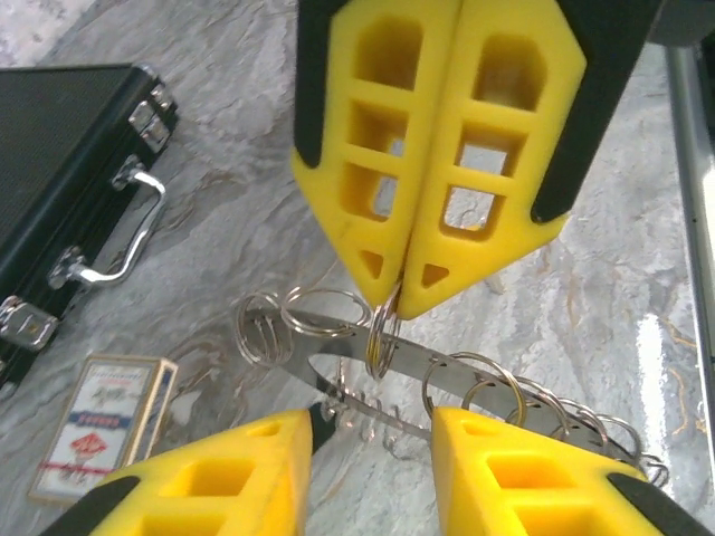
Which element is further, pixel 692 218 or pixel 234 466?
pixel 692 218

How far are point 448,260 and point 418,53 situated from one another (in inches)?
1.46

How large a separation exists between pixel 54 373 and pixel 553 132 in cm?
36.7

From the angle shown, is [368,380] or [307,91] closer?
[307,91]

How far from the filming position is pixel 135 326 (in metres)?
0.321

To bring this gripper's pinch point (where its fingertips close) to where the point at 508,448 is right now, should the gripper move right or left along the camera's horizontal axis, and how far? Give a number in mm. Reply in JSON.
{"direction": "right", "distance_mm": 23}

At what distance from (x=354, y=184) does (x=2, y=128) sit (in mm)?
437

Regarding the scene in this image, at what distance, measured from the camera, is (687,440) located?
0.216 metres

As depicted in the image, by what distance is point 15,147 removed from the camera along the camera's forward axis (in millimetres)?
357

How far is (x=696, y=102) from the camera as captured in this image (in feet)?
1.058

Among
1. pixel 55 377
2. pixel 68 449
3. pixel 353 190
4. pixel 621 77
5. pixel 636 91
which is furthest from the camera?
pixel 636 91

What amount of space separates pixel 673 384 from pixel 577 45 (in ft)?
0.769

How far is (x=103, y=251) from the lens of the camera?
1.203 feet

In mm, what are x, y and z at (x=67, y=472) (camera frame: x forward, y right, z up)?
(253, -173, -119)

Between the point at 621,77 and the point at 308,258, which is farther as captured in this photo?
the point at 308,258

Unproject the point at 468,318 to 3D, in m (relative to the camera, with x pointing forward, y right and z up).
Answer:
(0.272, 0.066, -0.031)

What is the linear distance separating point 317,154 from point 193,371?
0.253 m

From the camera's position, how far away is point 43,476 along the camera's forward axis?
0.837ft

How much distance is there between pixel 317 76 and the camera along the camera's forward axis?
0.074 m

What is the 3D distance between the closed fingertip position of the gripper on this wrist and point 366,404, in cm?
16.4

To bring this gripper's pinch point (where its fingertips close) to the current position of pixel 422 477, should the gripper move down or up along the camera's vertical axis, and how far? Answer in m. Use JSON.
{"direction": "down", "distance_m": 0.076}

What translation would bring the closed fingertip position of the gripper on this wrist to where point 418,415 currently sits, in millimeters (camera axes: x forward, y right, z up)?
(156, 30, -49)

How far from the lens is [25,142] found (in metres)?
0.358

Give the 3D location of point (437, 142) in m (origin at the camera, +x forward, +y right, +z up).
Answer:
(0.074, 0.013, 0.021)

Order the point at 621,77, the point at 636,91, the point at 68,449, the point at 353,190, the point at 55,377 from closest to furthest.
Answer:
the point at 621,77
the point at 353,190
the point at 68,449
the point at 55,377
the point at 636,91

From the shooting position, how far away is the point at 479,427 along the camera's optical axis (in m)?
0.080

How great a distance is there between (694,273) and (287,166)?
30.0 centimetres
